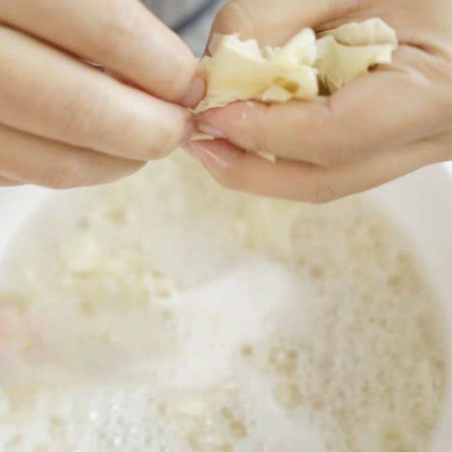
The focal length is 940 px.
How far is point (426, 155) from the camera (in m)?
0.345
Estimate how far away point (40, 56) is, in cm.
28.1
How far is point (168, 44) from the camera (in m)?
0.294
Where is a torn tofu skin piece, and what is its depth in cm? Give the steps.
Pixel: (294, 64)
Edge pixels: (208, 82), (396, 43)
Apparent size = sqrt((396 - 208)**2 + (82 - 43)**2) = 192 px
True size ~ 6.3 cm
Distance from the camera = focal length * true size / apparent size = 940 * 6.3 / 192 = 30.8 cm
